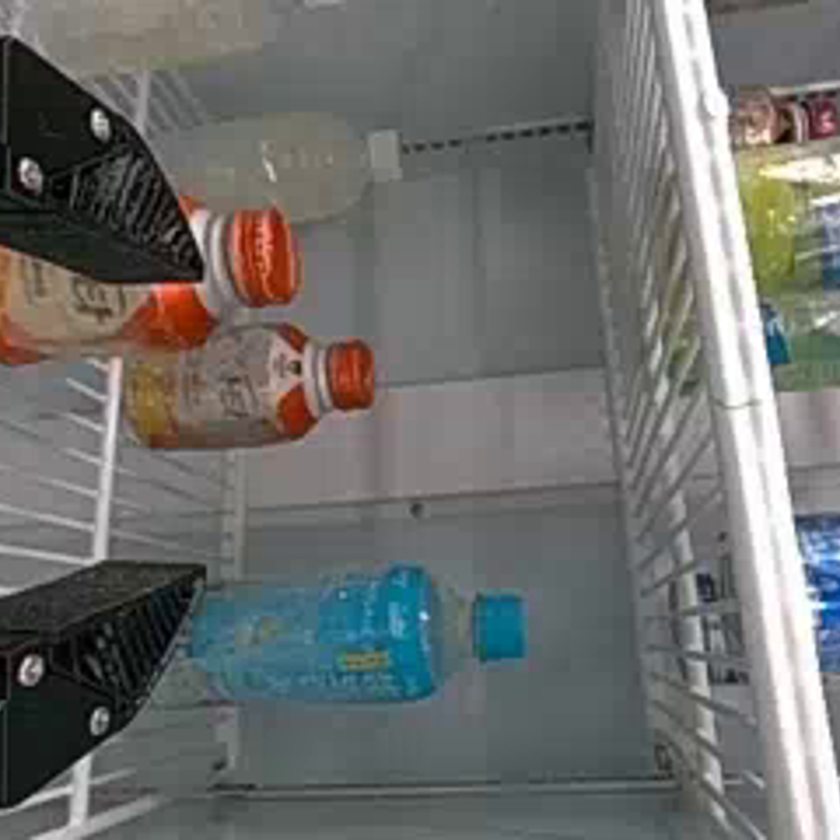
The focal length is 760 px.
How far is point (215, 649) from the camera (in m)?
0.360
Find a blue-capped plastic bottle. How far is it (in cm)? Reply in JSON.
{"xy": [365, 638], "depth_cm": 34.7}
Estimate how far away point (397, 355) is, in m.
0.590
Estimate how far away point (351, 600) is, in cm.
35.5
